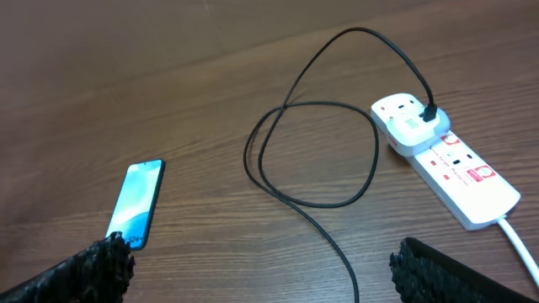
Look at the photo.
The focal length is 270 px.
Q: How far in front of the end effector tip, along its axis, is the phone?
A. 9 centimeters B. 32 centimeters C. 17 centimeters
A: B.
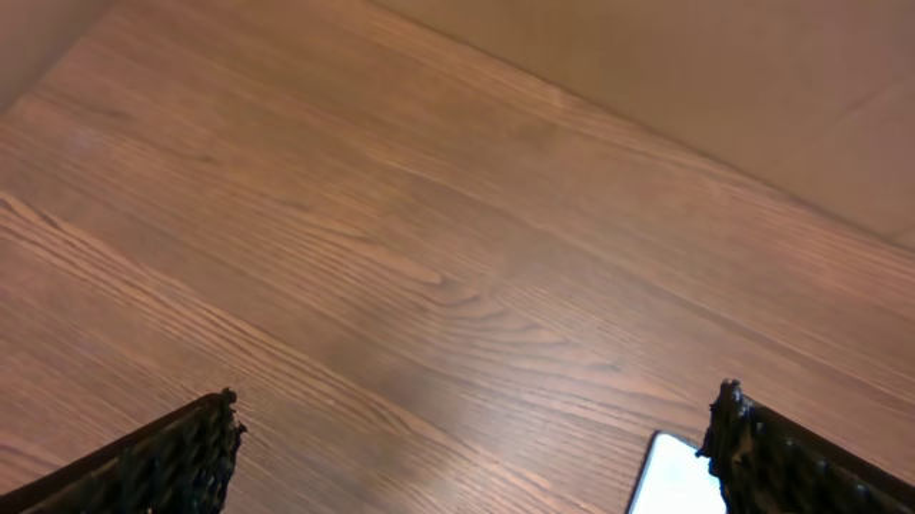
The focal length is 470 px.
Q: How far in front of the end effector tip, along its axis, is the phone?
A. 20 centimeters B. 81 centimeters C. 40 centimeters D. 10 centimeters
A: A.
